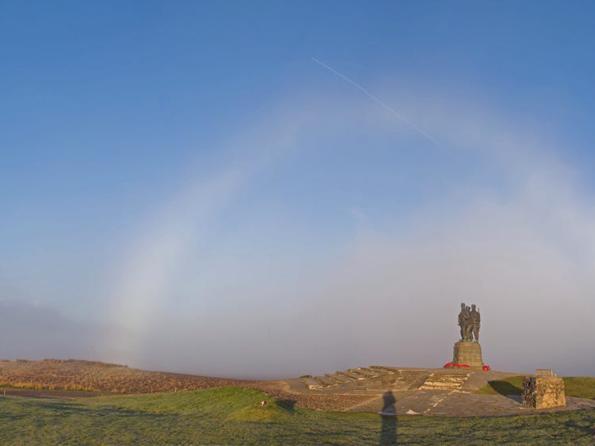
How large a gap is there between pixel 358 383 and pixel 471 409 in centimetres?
1465

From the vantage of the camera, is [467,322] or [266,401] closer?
[266,401]

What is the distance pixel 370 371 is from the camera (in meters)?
43.5

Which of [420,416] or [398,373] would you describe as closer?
[420,416]

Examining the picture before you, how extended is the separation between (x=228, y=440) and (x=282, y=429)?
280 cm

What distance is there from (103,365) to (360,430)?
48209 mm

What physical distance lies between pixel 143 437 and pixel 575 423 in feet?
48.6

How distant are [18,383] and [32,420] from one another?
90.1ft

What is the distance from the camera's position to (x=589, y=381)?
32.3m

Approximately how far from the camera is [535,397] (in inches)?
916

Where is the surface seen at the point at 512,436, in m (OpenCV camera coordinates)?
(6.89, 6.89, 17.06)

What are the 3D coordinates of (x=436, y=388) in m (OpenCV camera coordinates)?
(8.72, 10.52, 33.28)

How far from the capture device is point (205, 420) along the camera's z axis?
20594 millimetres

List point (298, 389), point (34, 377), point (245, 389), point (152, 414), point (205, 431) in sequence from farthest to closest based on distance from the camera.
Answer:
point (34, 377) → point (298, 389) → point (245, 389) → point (152, 414) → point (205, 431)

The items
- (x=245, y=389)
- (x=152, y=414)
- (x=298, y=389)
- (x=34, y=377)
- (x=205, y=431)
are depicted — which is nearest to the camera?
(x=205, y=431)

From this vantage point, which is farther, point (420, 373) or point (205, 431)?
point (420, 373)

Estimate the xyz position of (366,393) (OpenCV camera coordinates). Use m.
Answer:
(4.25, 10.67, 32.38)

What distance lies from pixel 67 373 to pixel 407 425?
4186 centimetres

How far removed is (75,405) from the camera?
25292 mm

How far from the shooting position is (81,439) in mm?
16197

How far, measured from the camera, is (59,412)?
2156 centimetres

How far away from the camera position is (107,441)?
15914 millimetres

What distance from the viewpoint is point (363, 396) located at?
1237 inches
